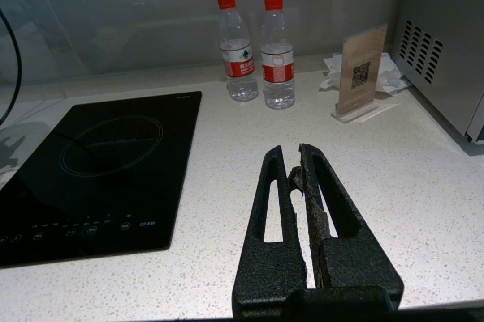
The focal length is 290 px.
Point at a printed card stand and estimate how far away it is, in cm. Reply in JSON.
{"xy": [361, 44], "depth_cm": 50.1}
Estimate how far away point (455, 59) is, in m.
0.475
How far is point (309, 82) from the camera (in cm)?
70.8
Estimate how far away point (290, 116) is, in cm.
59.7
